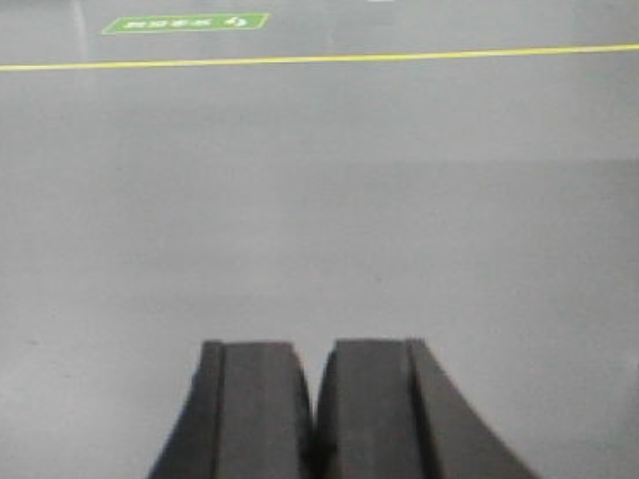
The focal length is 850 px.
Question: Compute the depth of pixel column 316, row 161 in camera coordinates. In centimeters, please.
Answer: roughly 238.3 centimeters

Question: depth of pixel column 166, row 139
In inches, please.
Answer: roughly 103.2 inches

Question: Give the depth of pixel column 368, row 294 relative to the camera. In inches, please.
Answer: roughly 70.3 inches

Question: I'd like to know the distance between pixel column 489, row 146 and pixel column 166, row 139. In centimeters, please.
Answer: roughly 97.6 centimeters

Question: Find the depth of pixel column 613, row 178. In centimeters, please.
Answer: roughly 215.1 centimeters

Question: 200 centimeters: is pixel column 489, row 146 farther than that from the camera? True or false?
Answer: true

